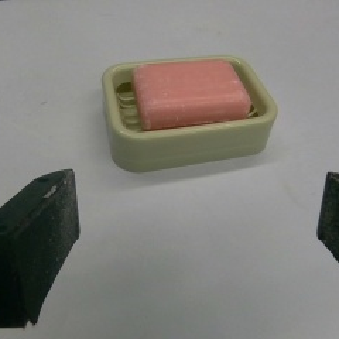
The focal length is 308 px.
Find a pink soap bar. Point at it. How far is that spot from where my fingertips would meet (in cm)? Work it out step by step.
Where the fingertips would meet: pixel (194, 190), depth ≈ 11.4 cm
Pink soap bar: pixel (188, 91), depth ≈ 20.8 cm
Ahead = object depth - fingertip depth = 20.8 - 11.4 = 9.4 cm
Right of the fingertips ≈ 0.4 cm
Down from the fingertips ≈ -6.1 cm
Total distance = sqrt(ahead^2 + right^2 + down^2) = sqrt(9.4^2 + 0.4^2 + (-6.1)^2) = 11.2 cm
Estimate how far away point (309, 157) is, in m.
0.241
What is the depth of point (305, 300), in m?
0.174
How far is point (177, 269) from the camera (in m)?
0.179
